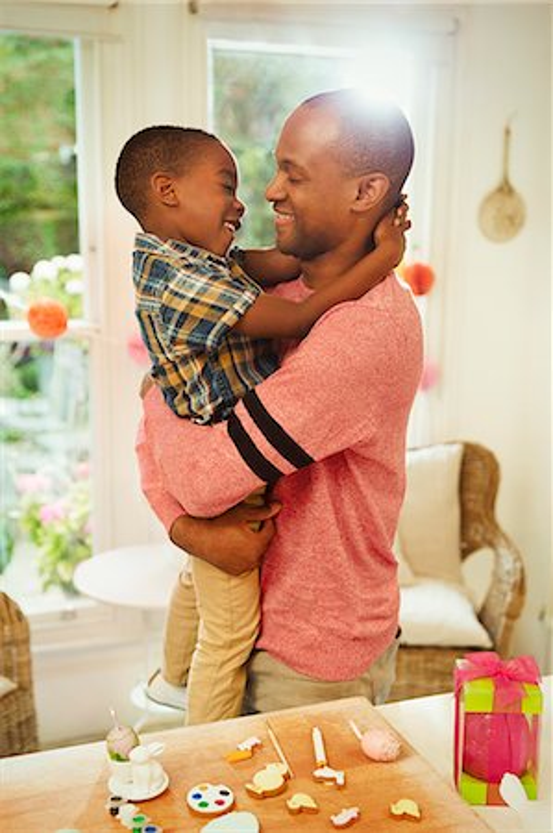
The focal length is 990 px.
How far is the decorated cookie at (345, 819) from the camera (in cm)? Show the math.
Edges: (332, 825), (359, 809)
Real span ≈ 3.6 cm
Apparent span = √((359 - 332)² + (825 - 809)²) = 31 px
Depth = focal length · real span / apparent span = 990 · 3.6 / 31 = 115.0 cm
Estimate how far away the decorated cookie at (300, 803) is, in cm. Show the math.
Edges: (286, 804), (317, 804)
Real span ≈ 3.6 cm
Apparent span = 317 - 286 = 31 px
Depth = focal length · real span / apparent span = 990 · 3.6 / 31 = 115.0 cm
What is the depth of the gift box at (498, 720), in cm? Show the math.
Edges: (495, 653), (495, 805)
Real span ≈ 22.1 cm
Apparent span = 805 - 653 = 152 px
Depth = focal length · real span / apparent span = 990 · 22.1 / 152 = 143.9 cm
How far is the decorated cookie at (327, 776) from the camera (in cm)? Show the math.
Edges: (312, 772), (345, 781)
Real span ≈ 4.1 cm
Apparent span = √((345 - 312)² + (781 - 772)²) = 34 px
Depth = focal length · real span / apparent span = 990 · 4.1 / 34 = 119.4 cm
